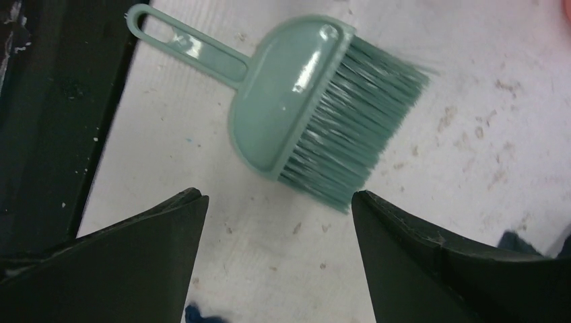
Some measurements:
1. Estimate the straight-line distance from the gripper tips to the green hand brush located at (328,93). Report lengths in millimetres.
Something like 99 mm.
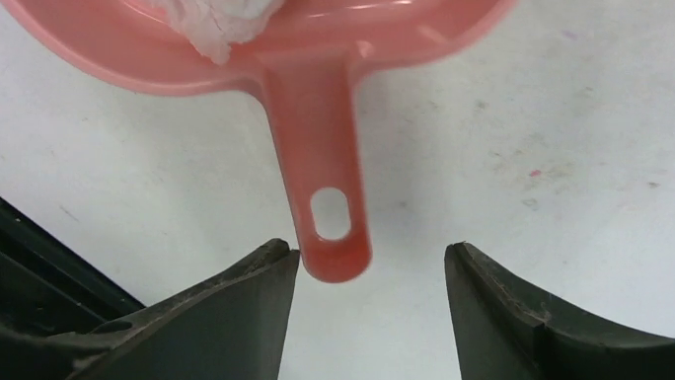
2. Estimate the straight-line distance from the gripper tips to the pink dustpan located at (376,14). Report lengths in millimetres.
Something like 80 mm.
